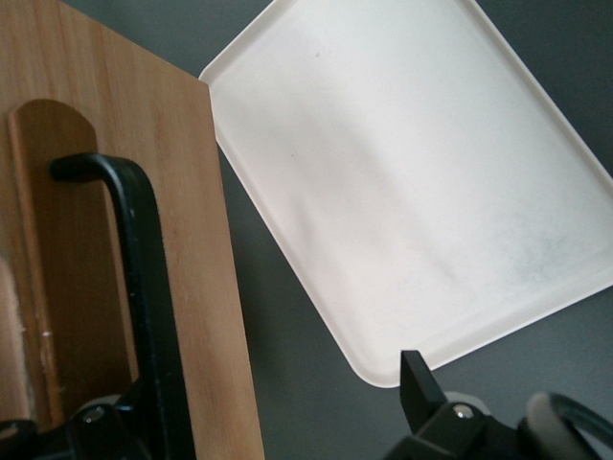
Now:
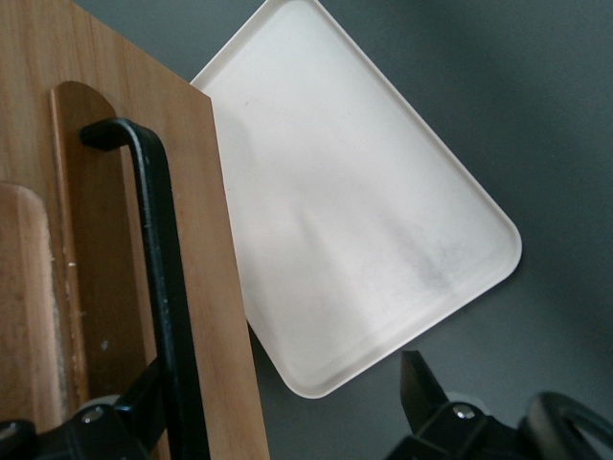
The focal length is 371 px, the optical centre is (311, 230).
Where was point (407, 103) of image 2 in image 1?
[525, 67]
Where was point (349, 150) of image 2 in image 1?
[443, 120]
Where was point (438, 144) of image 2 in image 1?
[557, 120]
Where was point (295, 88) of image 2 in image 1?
[381, 40]
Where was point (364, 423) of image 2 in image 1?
hidden
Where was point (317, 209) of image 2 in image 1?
[400, 185]
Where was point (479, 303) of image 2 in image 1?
[583, 302]
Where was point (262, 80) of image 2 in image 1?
[340, 26]
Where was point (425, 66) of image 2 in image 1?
[552, 22]
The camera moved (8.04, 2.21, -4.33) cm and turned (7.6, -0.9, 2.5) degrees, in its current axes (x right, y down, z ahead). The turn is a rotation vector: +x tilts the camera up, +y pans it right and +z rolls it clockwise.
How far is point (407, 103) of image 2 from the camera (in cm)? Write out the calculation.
In image 1: (525, 67)
Lens distortion: small
With the camera's turn undone = (525, 67) rotated by (-7.6, 0.9, -2.5) degrees = (516, 113)
Disparity in x = 516 − 407 = 109 px
Pixels from centre = 516 − 311 = 205 px
Depth = (focal length × move right − pixels from centre × move ahead) ÷ disparity = (371 × 8.04 − 205 × (-4.33)) ÷ 109 = (2982.84 − (-887.65)) ÷ 109 = 3870.49 ÷ 109 = 35.5 cm
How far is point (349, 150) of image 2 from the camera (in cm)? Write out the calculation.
In image 1: (443, 120)
Lens distortion: small
With the camera's turn undone = (443, 120) rotated by (-7.6, 0.9, -2.5) degrees = (442, 166)
Disparity in x = 442 − 349 = 93 px
Pixels from centre = 442 − 311 = 131 px
Depth = (focal length × move right − pixels from centre × move ahead) ÷ disparity = (371 × 8.04 − 131 × (-4.33)) ÷ 93 = (2982.84 − (-567.23)) ÷ 93 = 3550.07 ÷ 93 = 38.2 cm
